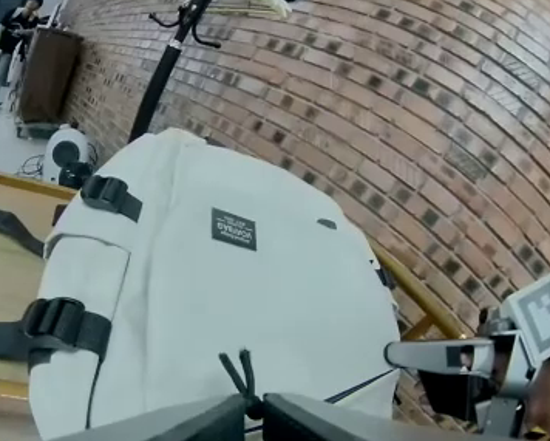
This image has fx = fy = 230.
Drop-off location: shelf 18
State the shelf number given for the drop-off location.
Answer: The drop-off location is shelf 18.
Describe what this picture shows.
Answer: A white backpack with black buckles and a dark label sits in front of a robot's gripper, with a brick wall, a coat-rack-like stand and part of a person in the background.
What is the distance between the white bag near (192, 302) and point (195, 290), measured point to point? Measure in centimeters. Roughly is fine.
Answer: 1 cm
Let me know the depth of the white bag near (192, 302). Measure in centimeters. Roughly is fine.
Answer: 13 cm
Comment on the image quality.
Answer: The image is evenly lit but somewhat soft, with wide-angle distortion that makes the brick wall look curved.
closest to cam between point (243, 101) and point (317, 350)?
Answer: point (317, 350)
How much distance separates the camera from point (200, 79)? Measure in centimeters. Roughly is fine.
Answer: 100 cm
